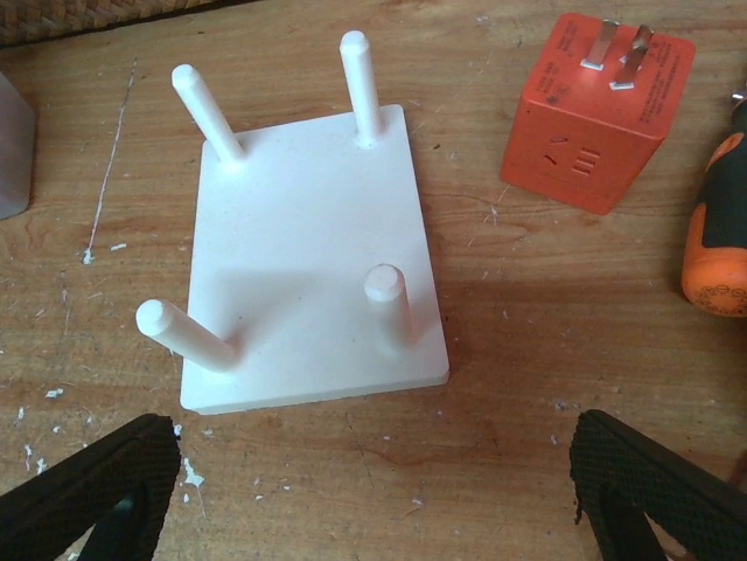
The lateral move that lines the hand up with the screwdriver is 13.3 centimetres to the right.
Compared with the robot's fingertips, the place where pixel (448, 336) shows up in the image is higher.
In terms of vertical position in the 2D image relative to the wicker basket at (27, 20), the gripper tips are further down.
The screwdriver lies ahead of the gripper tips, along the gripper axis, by 9.2 centimetres.
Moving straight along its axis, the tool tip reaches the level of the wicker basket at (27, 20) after 31.6 centimetres.
